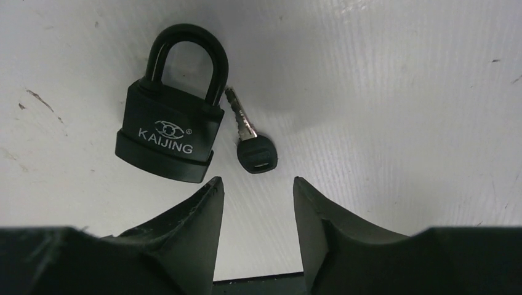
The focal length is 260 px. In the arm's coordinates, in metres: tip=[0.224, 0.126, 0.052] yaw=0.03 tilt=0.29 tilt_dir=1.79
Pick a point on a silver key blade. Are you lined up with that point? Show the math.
Silver key blade: at (245, 128)
Where the gripper would land: (260, 147)
Offset right in the picture: about -0.011 m
Offset up in the picture: about 0.012 m
Picture right, in the arm's axes = (cos(yaw), sin(yaw)) = (cos(0.03), sin(0.03)) = (1.000, 0.030)
Picture up, in the arm's axes = (-sin(yaw), cos(yaw)) = (-0.030, 1.000)
Move = offset right * picture right + offset up * picture up = -0.011 * (1.000, 0.030) + 0.012 * (-0.030, 1.000) = (-0.011, 0.012) m
New position = tip + move = (0.224, 0.126) + (-0.011, 0.012) = (0.213, 0.138) m
Distance to move = sqrt((-0.011)^2 + 0.012^2) = 0.016 m
Lined up (within 0.02 m)? 0.016 < 0.02, so yes
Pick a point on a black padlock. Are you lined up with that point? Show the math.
Black padlock: at (165, 137)
Where the gripper would land: (260, 147)
Offset right in the picture: about -0.051 m
Offset up in the picture: about 0.021 m
Picture right, in the arm's axes = (cos(yaw), sin(yaw)) = (cos(0.03), sin(0.03)) = (1.000, 0.030)
Picture up, in the arm's axes = (-sin(yaw), cos(yaw)) = (-0.030, 1.000)
Move = offset right * picture right + offset up * picture up = -0.051 * (1.000, 0.030) + 0.021 * (-0.030, 1.000) = (-0.052, 0.019) m
New position = tip + move = (0.224, 0.126) + (-0.052, 0.019) = (0.172, 0.145) m
Distance to move = sqrt((-0.052)^2 + 0.019^2) = 0.055 m
Lined up (within 0.02 m)? 0.055 >= 0.02, so no
